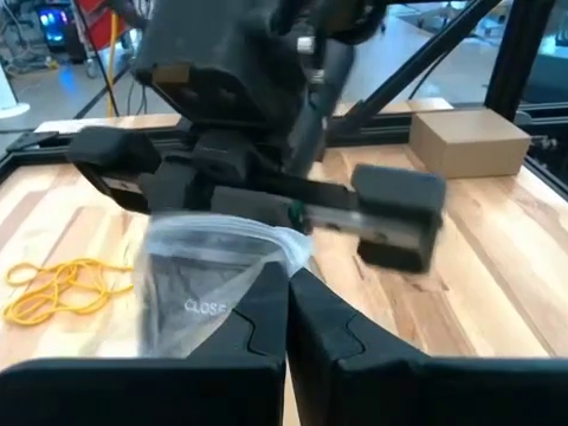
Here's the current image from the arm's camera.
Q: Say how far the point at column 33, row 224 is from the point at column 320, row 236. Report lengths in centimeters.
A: approx. 34.1 cm
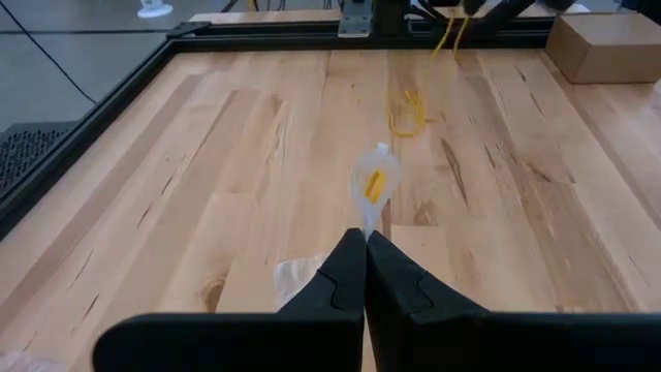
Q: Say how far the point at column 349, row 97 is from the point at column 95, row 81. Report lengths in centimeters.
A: approx. 224.3 cm
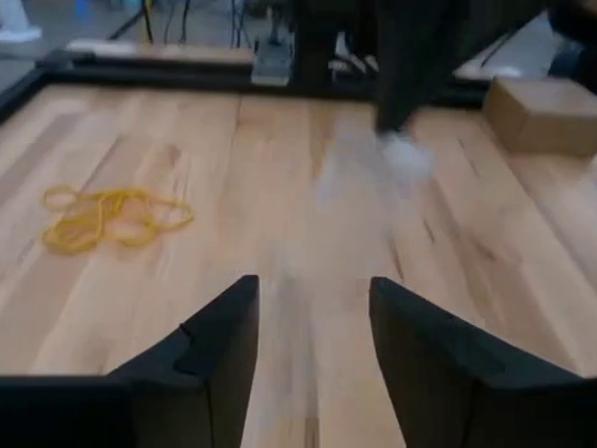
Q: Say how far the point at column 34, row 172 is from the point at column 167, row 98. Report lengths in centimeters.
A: approx. 20.2 cm
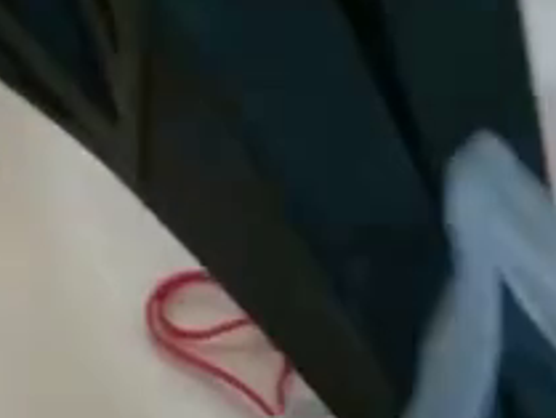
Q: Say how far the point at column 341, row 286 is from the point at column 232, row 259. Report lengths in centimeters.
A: approx. 1.5 cm
